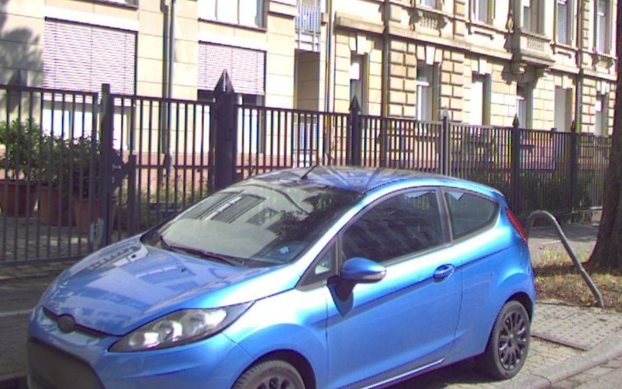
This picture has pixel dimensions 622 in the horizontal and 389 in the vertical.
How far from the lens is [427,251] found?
5000mm

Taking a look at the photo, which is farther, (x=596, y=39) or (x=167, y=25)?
(x=596, y=39)

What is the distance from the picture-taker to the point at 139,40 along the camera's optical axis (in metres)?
15.8

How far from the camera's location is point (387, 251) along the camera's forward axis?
5.46m

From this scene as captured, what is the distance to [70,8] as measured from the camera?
14.6 metres

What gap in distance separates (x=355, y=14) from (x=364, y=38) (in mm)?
679

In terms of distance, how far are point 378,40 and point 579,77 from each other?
12711 mm

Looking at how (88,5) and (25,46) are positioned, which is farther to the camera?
(88,5)

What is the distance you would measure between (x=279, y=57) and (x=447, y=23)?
737cm

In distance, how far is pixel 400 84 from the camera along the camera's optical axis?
2214 cm

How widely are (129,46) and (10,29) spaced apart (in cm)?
268

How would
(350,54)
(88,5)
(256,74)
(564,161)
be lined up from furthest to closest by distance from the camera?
1. (350,54)
2. (256,74)
3. (564,161)
4. (88,5)

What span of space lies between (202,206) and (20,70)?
9.84 meters

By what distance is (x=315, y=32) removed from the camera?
64.8 feet

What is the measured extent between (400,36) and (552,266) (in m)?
13.8

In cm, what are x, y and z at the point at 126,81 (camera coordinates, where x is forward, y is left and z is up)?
(1569, 385, 226)

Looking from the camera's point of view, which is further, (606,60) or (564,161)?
(606,60)

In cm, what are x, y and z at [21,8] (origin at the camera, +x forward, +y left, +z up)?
(1388, 540, 334)

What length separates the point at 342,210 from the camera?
4.48 m

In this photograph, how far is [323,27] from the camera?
65.5ft

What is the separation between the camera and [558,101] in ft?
103

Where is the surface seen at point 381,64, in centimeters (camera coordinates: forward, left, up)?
(2184, -198, 354)

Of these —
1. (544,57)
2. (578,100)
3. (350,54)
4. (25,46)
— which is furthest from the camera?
(578,100)
